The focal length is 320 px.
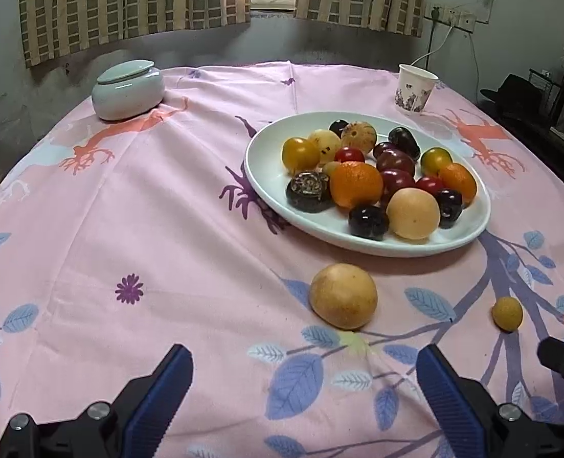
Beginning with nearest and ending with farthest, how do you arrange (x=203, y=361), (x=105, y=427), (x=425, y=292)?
(x=105, y=427) < (x=203, y=361) < (x=425, y=292)

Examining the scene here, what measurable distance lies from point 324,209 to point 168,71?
0.619m

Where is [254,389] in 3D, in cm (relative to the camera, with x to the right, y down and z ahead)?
(-1.7, 9.4, 16.8)

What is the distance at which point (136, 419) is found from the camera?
0.220ft

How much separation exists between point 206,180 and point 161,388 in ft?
0.845

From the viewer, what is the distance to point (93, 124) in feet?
1.540

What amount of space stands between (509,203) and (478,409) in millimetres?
348

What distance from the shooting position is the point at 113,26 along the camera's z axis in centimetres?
86.8

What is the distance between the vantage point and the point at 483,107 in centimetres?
119.8

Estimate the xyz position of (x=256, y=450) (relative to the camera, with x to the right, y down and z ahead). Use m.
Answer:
(-0.016, 0.119, 0.139)

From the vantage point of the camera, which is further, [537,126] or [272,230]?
[537,126]

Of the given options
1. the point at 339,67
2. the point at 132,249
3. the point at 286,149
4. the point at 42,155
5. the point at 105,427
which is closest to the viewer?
the point at 105,427

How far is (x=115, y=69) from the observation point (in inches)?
17.71

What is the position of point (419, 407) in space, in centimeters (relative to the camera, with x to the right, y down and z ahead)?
(8.3, 10.7, 15.5)

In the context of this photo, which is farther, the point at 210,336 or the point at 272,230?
the point at 272,230

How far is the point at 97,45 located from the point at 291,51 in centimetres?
75.7

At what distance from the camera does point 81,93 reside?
1.024 m

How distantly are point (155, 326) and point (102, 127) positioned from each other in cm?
42.3

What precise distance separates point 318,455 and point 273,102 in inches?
19.61

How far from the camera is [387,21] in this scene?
89.9 cm

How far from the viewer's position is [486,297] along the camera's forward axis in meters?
0.220

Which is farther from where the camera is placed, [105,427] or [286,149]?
[286,149]

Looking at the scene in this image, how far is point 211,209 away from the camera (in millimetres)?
288
